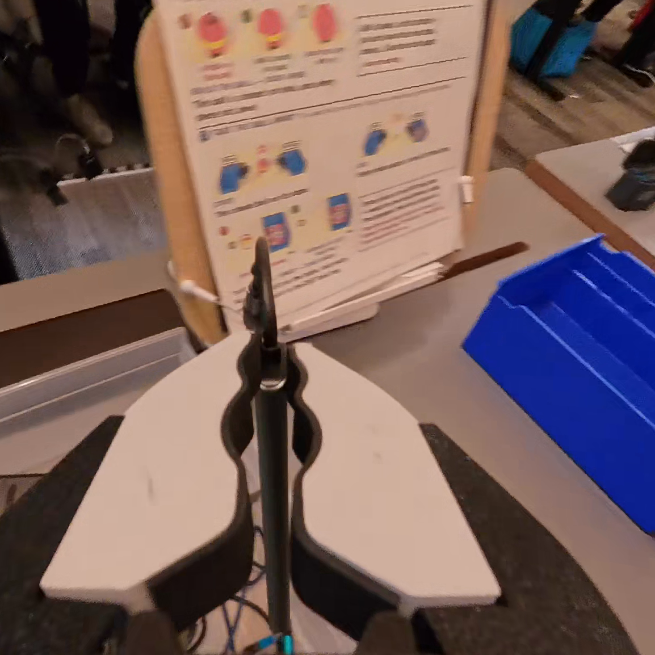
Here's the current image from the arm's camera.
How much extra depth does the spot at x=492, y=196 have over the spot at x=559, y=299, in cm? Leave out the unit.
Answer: 16
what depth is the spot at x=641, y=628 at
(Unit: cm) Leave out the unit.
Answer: 41
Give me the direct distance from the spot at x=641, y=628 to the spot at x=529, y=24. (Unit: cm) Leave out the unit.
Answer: 377
